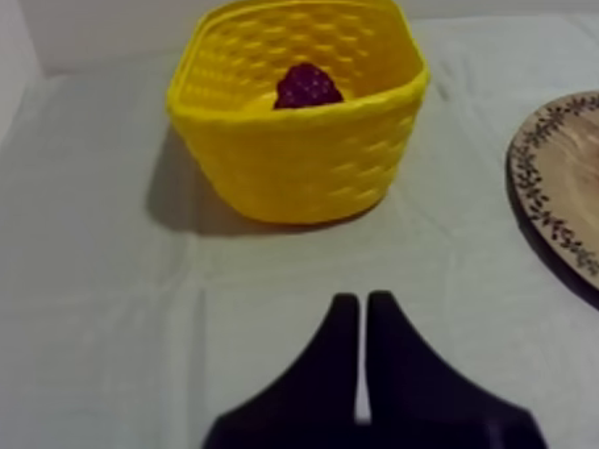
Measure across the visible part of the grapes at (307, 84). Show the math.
Physical span ≈ 5.3 cm
Opposite edges: (277, 88), (333, 82)
Apparent span = √((333 - 277)² + (88 - 82)²) = 56 px
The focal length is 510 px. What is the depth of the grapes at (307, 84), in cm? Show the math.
Distance = focal length × physical span / apparent span = 510 × 5.3 / 56 = 48.3 cm
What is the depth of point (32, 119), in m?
0.557
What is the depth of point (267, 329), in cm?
33.5
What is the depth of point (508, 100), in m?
0.531
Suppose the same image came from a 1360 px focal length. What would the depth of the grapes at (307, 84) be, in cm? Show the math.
Distance = focal length × physical span / apparent span = 1360 × 5.3 / 56 = 128.7 cm
